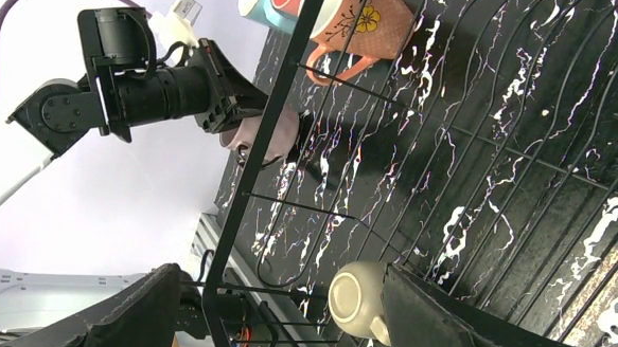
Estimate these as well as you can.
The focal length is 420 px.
### How far to go forward till I'm level with the terracotta mug @ 383,23? (Unit: metres) Format: JSON
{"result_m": 0.32}

### Must the jaws be moved left so they line up with the terracotta mug @ 383,23? Format: JSON
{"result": false}

